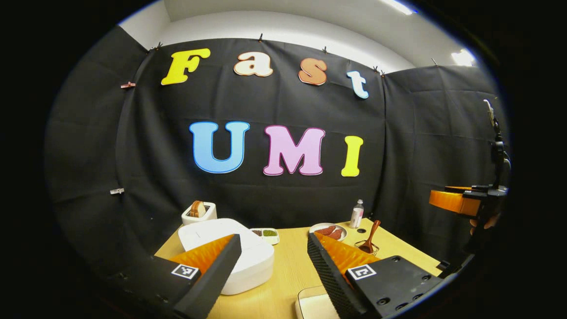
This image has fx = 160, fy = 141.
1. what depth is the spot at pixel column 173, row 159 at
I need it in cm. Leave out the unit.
72.2
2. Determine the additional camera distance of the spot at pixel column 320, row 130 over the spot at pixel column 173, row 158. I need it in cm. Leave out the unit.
18.2
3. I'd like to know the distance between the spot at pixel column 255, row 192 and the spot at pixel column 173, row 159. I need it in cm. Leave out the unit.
51.9
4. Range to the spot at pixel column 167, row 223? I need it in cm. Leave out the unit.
70.5
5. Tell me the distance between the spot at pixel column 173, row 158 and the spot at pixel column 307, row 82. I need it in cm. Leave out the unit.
95.4
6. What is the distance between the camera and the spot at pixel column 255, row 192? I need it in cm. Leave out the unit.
83.2
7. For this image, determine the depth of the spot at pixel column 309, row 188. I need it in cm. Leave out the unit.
90.2
